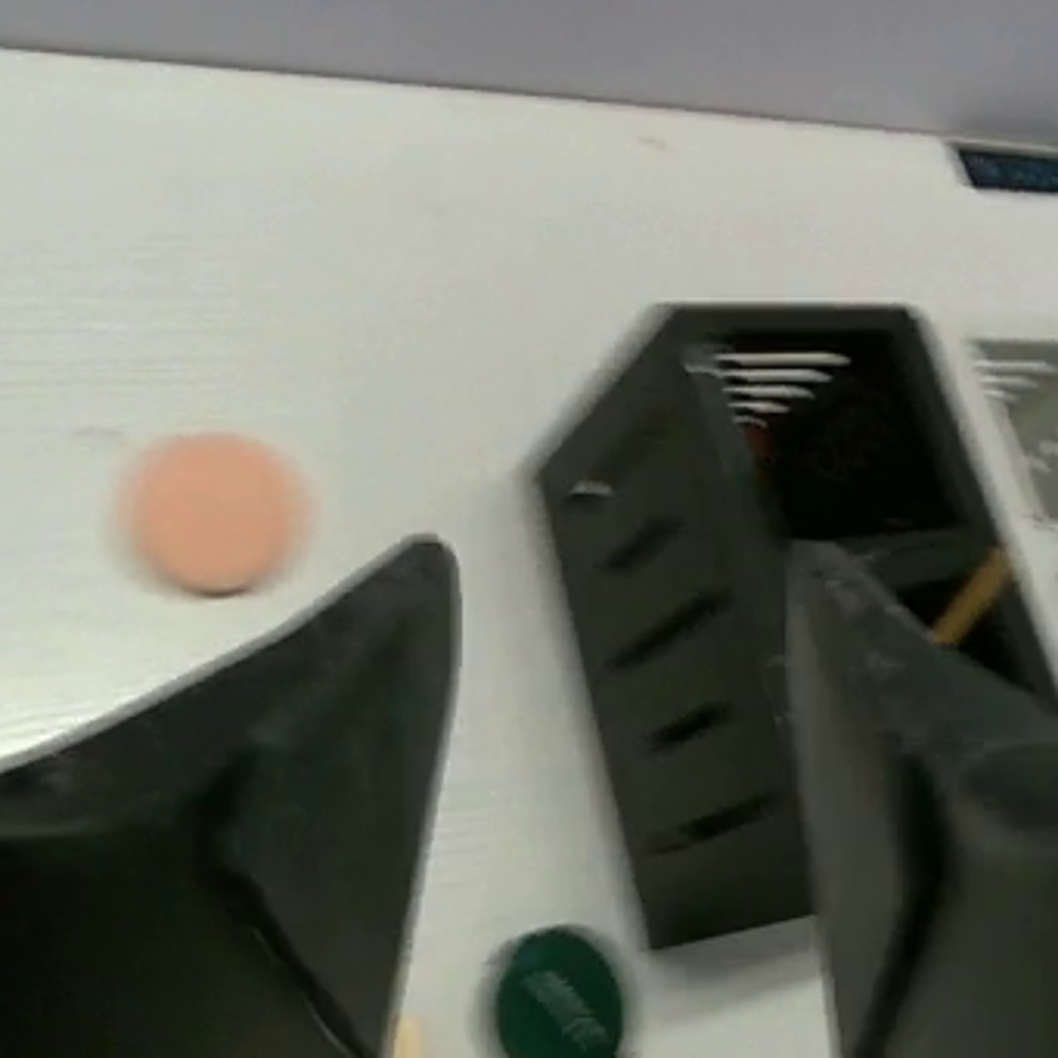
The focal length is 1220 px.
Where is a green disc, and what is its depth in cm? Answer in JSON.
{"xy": [556, 994], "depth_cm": 40.1}
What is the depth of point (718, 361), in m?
0.419
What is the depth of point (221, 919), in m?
0.072
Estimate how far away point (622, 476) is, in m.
0.422
